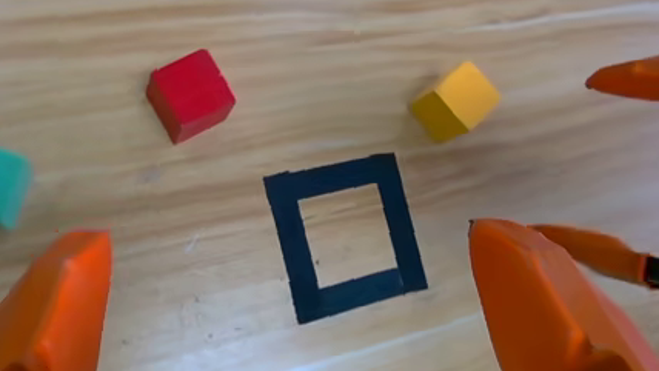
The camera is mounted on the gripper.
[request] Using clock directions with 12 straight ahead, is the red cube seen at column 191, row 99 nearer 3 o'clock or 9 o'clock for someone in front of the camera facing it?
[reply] 3 o'clock
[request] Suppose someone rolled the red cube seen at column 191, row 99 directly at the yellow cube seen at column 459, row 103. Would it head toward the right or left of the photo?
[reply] right
